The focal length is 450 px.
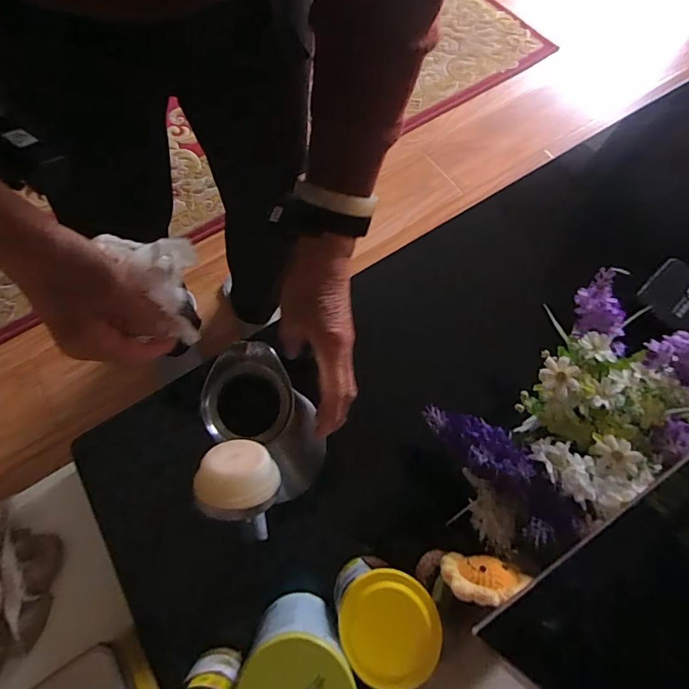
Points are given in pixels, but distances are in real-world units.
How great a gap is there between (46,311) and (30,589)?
487 mm

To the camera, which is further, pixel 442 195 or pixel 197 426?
pixel 442 195

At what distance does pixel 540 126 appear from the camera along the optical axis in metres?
1.483

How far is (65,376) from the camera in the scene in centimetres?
104.0

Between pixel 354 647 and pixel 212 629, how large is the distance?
0.230 meters

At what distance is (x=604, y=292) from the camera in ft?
1.735

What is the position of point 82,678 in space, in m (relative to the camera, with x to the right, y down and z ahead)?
(-0.260, 0.323, 0.458)

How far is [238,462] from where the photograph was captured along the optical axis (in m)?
0.292

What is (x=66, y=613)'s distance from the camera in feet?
1.882

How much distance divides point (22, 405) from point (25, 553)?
0.560m

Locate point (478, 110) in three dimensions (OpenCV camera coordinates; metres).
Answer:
(0.432, -0.772, 1.466)

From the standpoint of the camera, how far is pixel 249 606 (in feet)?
1.921

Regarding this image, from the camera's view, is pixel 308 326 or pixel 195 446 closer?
pixel 308 326

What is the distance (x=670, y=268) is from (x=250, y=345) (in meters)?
0.685

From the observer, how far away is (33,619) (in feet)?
1.873

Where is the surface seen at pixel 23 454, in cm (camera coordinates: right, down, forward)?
(-73.4, 24.8, 98.7)

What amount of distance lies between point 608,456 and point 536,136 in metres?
1.299

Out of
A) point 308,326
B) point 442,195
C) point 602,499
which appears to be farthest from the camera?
point 442,195

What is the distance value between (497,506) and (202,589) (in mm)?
360

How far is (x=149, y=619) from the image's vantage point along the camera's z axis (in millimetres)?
547

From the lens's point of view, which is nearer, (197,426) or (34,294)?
(34,294)

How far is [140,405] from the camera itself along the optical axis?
1.998 ft

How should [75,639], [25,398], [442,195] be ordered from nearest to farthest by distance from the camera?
[75,639]
[25,398]
[442,195]
